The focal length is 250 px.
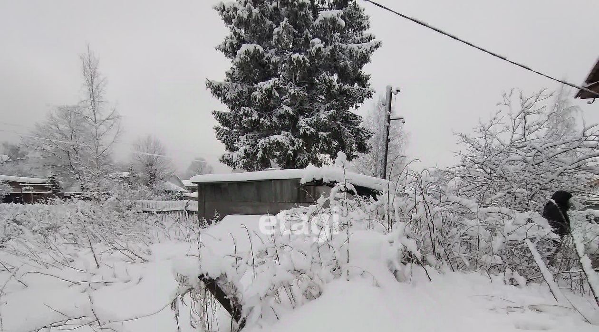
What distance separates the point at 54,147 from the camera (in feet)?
50.5

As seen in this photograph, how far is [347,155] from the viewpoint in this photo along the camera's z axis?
461 inches

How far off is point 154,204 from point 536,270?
44.3 feet

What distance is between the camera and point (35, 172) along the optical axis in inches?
770

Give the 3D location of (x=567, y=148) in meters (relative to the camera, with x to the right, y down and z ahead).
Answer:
(2.43, -0.16, 2.23)

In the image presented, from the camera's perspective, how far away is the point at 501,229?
1667 millimetres

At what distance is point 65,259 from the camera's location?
293 cm

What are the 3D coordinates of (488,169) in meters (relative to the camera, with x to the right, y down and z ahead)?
(2.36, 0.05, 3.06)

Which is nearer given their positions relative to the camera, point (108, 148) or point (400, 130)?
point (108, 148)

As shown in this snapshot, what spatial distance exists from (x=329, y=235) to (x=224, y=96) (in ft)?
35.0

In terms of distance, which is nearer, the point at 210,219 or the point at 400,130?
the point at 210,219

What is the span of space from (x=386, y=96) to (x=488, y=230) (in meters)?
9.51

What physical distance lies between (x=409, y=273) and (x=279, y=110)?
9.77 meters

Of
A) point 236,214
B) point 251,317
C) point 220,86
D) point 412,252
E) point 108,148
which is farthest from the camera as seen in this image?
point 108,148

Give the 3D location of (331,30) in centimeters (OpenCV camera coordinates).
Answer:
(136, -581, 1054)

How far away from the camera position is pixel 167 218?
9109 millimetres

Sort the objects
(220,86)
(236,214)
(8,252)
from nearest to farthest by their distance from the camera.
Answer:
(8,252) → (236,214) → (220,86)

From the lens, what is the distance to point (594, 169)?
7.38 feet

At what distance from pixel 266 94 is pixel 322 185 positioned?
670 cm

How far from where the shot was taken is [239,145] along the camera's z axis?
35.9ft

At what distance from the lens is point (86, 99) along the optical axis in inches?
573

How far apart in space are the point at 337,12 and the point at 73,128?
1733 centimetres

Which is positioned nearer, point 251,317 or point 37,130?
point 251,317
